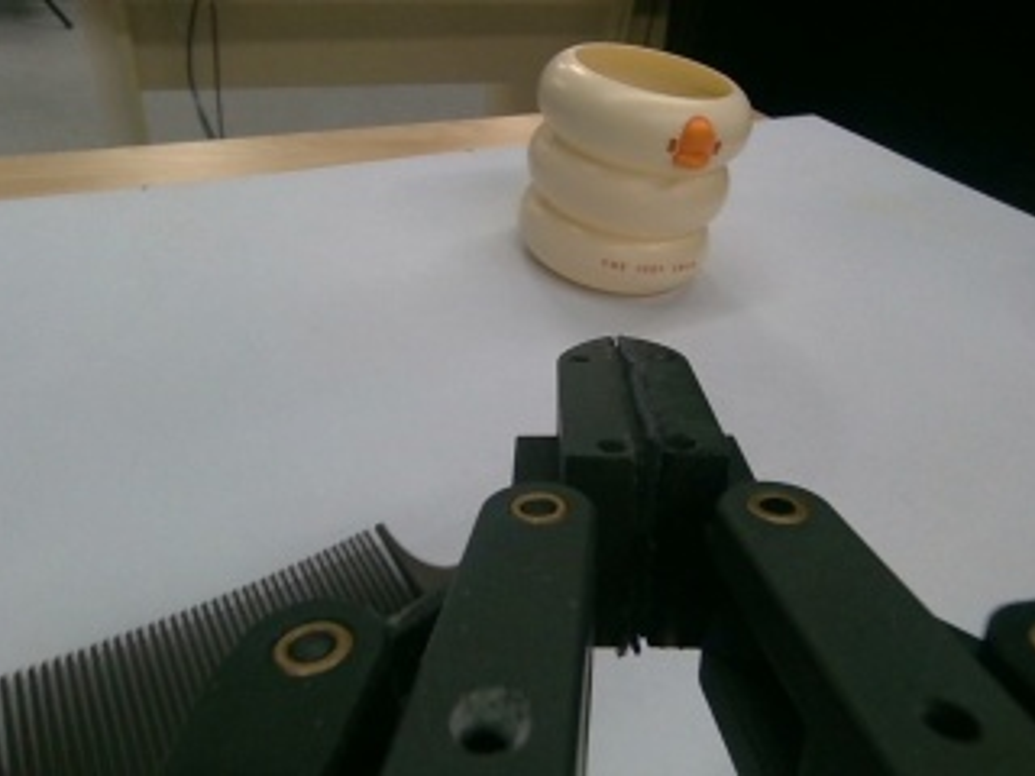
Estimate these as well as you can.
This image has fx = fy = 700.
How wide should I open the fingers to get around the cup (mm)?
97
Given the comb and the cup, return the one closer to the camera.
comb
